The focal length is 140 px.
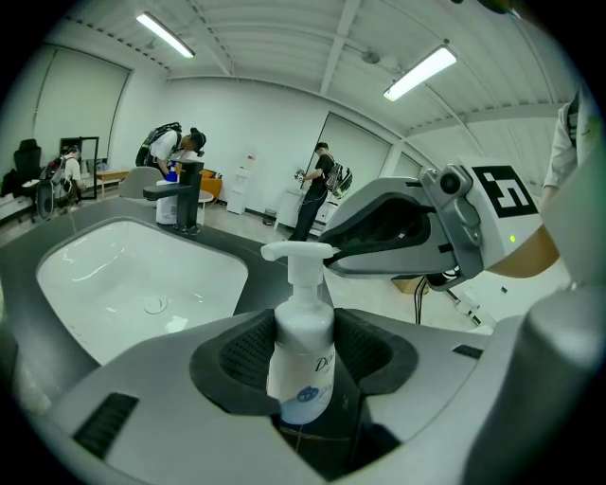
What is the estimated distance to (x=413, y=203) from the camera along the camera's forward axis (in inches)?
4.21

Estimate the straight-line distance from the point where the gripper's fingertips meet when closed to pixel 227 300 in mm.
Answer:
203

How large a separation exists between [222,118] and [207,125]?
1.241 feet

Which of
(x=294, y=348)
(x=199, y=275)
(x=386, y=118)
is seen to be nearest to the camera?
(x=294, y=348)

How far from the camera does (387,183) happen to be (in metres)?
0.122

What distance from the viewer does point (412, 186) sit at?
0.115 metres

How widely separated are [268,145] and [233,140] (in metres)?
0.764

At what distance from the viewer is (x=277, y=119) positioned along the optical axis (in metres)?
2.349

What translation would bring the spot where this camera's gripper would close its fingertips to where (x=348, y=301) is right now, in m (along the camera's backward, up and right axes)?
(-1.534, -0.688, 0.558)

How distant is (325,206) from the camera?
8.615ft

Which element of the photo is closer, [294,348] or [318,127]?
[294,348]

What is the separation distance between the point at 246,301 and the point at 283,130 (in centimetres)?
323.8

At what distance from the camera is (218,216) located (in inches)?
91.83

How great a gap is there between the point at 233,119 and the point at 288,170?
1646 mm

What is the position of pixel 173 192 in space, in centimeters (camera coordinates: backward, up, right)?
(-24.0, 10.7, -28.1)

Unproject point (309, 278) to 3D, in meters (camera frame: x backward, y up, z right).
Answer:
(-0.086, -0.023, 0.004)

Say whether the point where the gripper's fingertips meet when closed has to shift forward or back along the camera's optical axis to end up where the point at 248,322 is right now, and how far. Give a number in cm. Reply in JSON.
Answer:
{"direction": "back", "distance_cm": 3.8}

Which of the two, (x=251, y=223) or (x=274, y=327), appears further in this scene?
(x=251, y=223)

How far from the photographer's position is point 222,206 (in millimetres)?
2786

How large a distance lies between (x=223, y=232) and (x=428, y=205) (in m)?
0.462

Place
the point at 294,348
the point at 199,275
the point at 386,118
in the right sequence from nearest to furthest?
the point at 294,348, the point at 199,275, the point at 386,118

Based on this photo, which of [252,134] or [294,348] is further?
[252,134]

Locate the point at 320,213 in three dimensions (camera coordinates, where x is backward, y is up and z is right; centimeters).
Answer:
(-267.8, 53.5, 33.4)

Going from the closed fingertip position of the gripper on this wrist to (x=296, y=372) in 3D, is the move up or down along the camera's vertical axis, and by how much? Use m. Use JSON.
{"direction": "down", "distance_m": 0.043}

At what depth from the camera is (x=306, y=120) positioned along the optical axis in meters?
2.392

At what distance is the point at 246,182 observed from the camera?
98.02 inches

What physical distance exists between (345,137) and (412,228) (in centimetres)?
348.7
